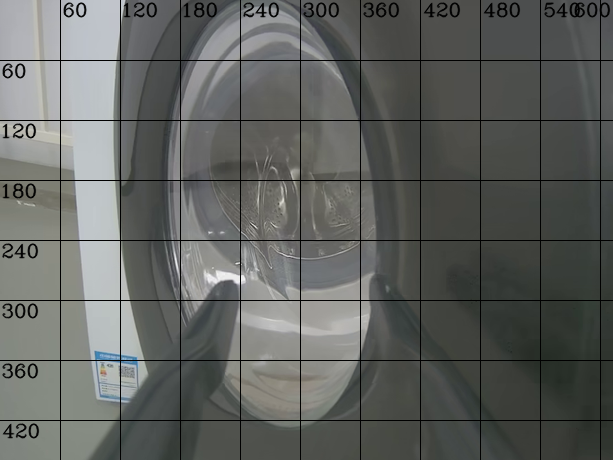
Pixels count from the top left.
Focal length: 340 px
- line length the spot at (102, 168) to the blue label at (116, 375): 34.9cm.
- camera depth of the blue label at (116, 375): 55.2cm.
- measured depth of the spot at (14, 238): 102.2cm.
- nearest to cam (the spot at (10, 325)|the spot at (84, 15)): The spot at (84, 15).
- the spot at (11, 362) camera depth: 63.1cm.
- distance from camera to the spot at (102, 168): 42.3cm.
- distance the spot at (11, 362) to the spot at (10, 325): 12.2cm.
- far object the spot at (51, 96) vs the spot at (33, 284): The spot at (51, 96).
